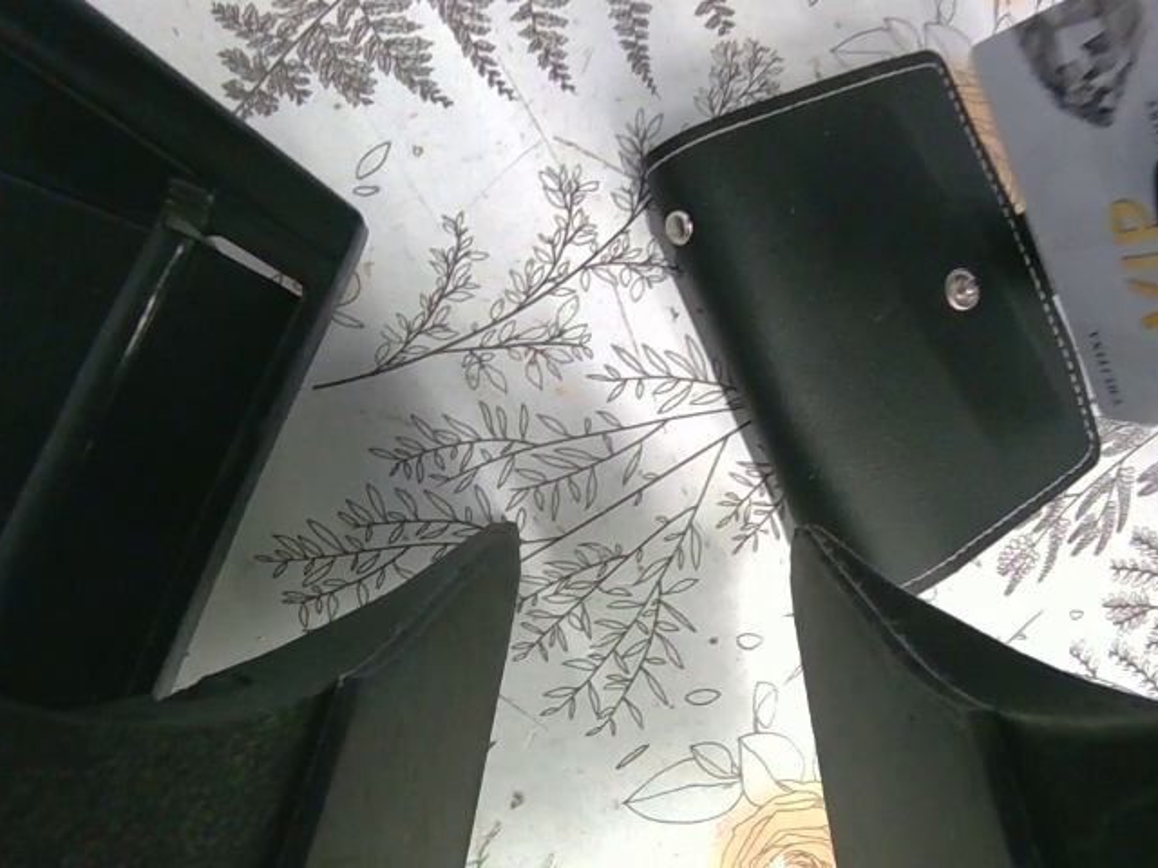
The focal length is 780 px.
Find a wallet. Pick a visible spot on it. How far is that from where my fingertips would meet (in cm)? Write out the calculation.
Where the fingertips would meet: pixel (656, 540), depth ≈ 14.9 cm
Wallet: pixel (863, 281), depth ≈ 16.2 cm
Forward = object depth - fingertip depth = 16.2 - 14.9 = 1.3 cm
Right of the fingertips ≈ 4.3 cm
Down from the fingertips ≈ -5.2 cm
Straight-line distance = √(forward² + right² + down²) = √(1.3² + 4.3² + (-5.2)²) = 6.9 cm
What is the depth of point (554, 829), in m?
0.155
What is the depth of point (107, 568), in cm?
10.1
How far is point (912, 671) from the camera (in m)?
0.079
